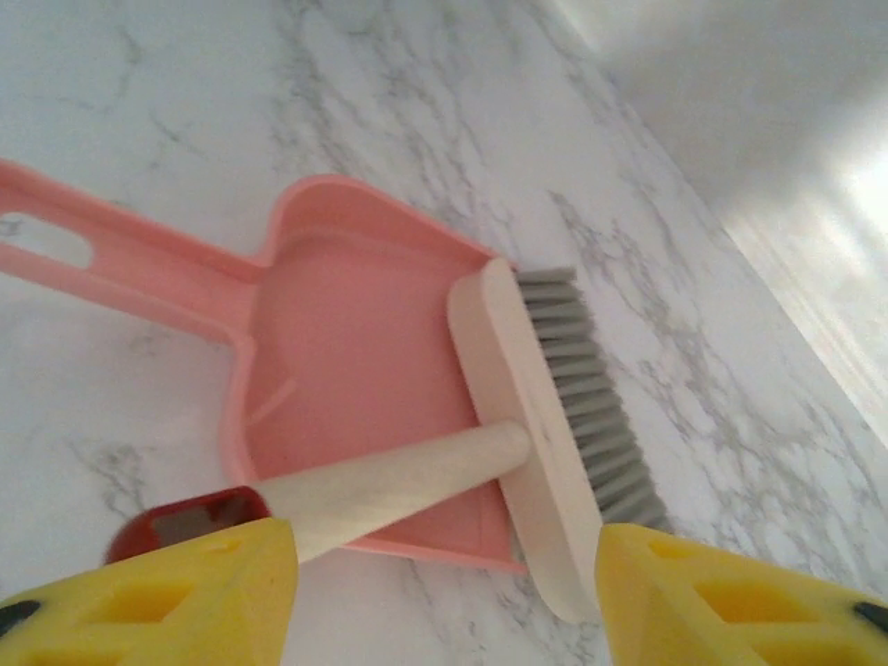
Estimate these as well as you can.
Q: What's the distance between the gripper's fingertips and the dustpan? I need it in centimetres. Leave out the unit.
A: 14
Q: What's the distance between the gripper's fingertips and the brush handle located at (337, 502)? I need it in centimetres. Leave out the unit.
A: 7
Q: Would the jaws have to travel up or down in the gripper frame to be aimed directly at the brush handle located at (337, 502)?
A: down
